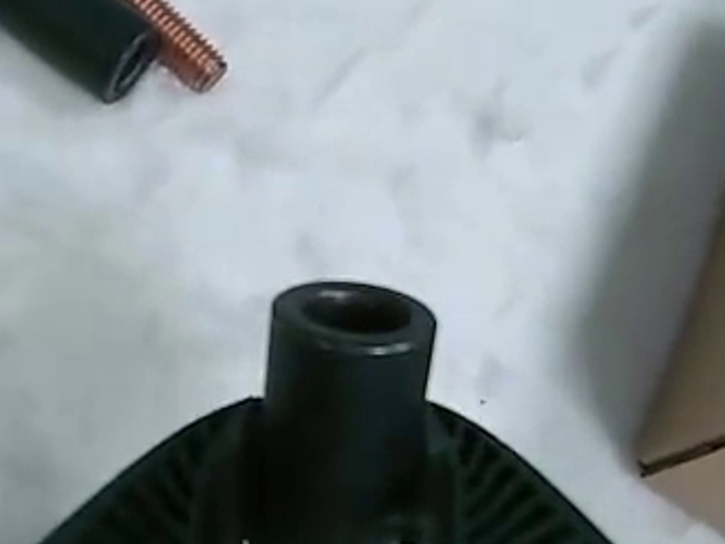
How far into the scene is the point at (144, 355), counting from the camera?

The distance from the camera to the point at (144, 355) is 6.8 inches.

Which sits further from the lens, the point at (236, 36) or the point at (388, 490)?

Between the point at (388, 490) and the point at (236, 36), the more distant from the lens is the point at (236, 36).

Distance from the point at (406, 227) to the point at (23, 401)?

The distance of the point at (23, 401) from the point at (406, 227) is about 3.2 inches.

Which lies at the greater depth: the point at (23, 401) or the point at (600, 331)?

Of the two, the point at (23, 401) and the point at (600, 331), the farther is the point at (600, 331).

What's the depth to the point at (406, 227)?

Measured from the camera, the point at (406, 227) is 8.0 inches away.

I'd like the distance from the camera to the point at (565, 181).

The distance from the camera to the point at (565, 181) comes out to 8.7 inches.

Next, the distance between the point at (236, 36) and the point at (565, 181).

The distance separating the point at (236, 36) and the point at (565, 181) is roughly 3.1 inches.

